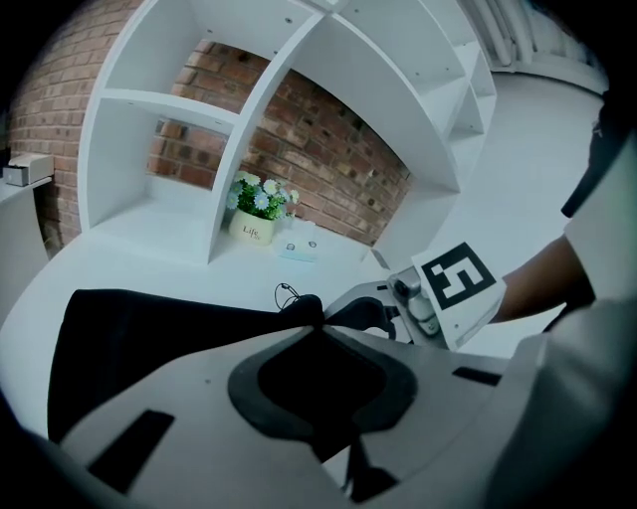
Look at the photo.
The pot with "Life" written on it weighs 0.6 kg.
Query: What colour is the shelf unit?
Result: White
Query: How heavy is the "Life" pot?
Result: 0.6 kg
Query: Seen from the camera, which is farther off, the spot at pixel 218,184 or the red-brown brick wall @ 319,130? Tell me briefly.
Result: The more distant is the red-brown brick wall @ 319,130.
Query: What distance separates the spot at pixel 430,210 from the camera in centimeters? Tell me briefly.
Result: Roughly 55.9 centimeters from the viewpoint.
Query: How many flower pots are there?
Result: There is one flower pot.
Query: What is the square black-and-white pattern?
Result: A fiducial marker
